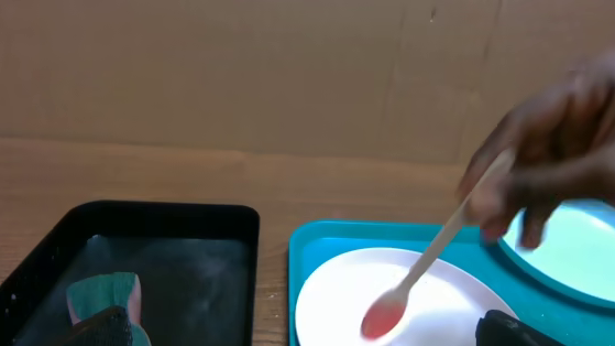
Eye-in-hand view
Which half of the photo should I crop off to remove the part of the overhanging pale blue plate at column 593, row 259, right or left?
right
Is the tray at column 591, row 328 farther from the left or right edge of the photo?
left
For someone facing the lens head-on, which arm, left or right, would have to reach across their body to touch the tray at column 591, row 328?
right
